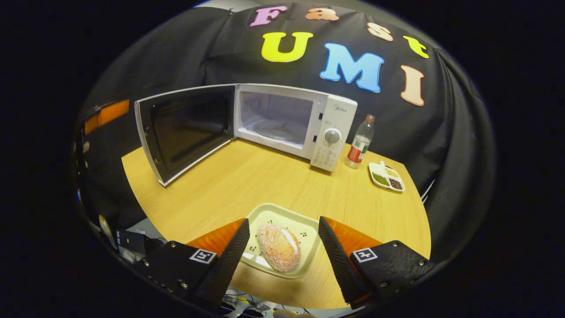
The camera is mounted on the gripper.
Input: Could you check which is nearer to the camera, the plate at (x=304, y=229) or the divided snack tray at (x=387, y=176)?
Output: plate
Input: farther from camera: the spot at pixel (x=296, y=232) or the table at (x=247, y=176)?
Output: table at (x=247, y=176)
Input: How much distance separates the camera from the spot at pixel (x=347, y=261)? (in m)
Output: 0.066
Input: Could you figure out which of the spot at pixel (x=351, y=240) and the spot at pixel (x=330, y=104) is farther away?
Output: spot at pixel (x=330, y=104)
